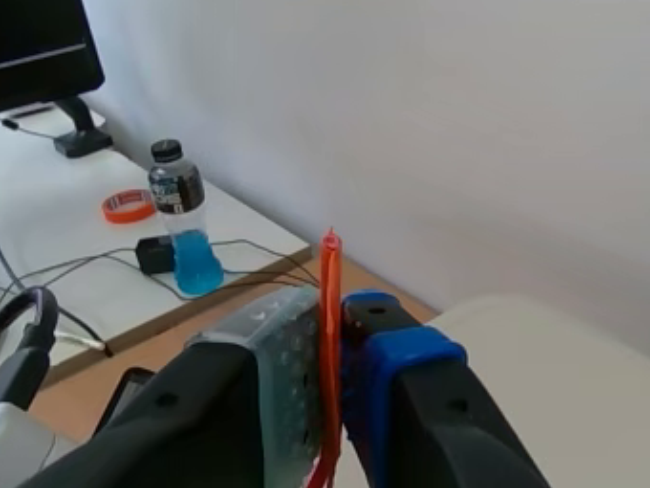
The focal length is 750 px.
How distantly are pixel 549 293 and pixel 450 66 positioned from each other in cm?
28.1

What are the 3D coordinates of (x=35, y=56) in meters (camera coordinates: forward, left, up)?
(1.373, 0.496, 0.321)

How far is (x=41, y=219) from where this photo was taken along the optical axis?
53.97 inches

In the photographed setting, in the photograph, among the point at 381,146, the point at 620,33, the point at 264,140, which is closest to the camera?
the point at 620,33

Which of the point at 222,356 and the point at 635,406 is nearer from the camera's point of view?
the point at 222,356

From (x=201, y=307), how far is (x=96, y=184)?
0.49 metres

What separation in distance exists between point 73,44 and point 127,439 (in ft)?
4.68

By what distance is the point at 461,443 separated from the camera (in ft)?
0.26

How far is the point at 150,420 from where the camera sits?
0.09 meters

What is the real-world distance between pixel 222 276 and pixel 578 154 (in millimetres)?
589

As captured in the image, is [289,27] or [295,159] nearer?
[289,27]

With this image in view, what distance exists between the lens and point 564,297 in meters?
0.83

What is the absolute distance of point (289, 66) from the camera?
1.09m

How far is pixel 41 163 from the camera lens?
5.198ft

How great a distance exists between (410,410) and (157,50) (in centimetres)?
139.8

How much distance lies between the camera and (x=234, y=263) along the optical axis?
1182 millimetres

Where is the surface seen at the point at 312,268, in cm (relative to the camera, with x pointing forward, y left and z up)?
(115.3, 1.7, -3.9)

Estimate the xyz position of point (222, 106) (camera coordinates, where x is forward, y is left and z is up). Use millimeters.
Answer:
(1299, 168, 228)

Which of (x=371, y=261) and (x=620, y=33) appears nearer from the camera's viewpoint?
(x=620, y=33)

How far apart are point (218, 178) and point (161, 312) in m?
0.41

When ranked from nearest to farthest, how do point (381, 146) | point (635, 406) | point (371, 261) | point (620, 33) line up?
point (635, 406) → point (620, 33) → point (381, 146) → point (371, 261)

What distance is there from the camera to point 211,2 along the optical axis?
47.04 inches

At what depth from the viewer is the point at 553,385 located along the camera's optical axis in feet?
1.87
